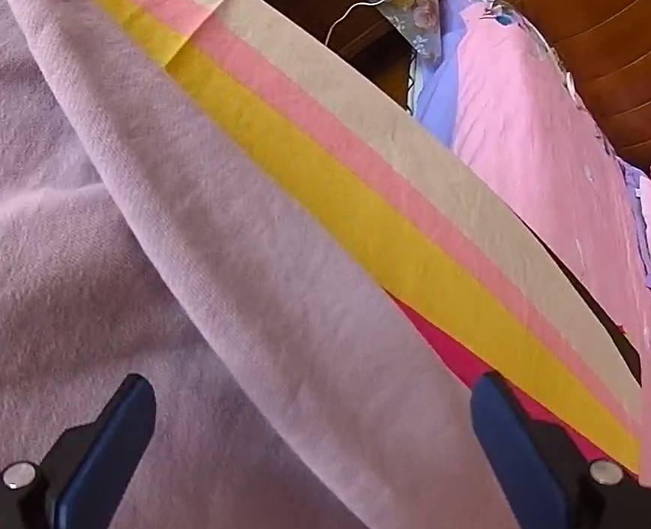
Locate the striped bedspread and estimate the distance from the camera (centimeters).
319,187, 21 cm
